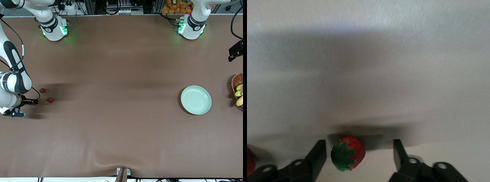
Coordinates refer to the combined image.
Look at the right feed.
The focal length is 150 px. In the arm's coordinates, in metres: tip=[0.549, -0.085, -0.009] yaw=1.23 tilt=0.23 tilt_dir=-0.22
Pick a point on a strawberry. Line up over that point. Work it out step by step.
Strawberry: at (348, 153)
Spot straight below the gripper: (359, 144)
Offset right in the image ~ -0.009 m
Offset up in the image ~ 0.015 m (measured in the arm's xy plane; from this camera angle, the point appears below the landing spot)
Image right, in the arm's axes = (cos(yaw), sin(yaw)) = (cos(1.23), sin(1.23)) = (0.334, 0.942)
Image up, in the arm's axes = (-sin(yaw), cos(yaw)) = (-0.942, 0.334)
Move = offset right * image right + offset up * image up = -0.009 * (0.334, 0.942) + 0.015 * (-0.942, 0.334) = (-0.017, -0.003) m
Target = tip + move = (0.549, -0.085) + (-0.017, -0.003) = (0.532, -0.088) m
Distance to move = sqrt((-0.017)**2 + (-0.003)**2) = 0.017 m
Lined up before moving (within 0.02 m)? 0.017 < 0.02, so yes
